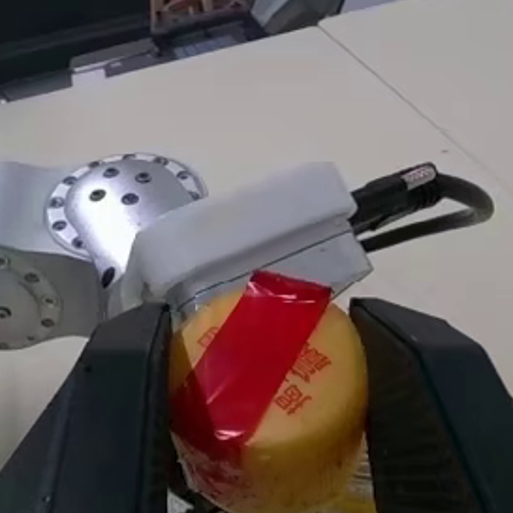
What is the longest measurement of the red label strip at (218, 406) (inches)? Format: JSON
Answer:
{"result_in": 0.9}
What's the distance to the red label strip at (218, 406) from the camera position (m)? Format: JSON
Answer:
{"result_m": 0.085}
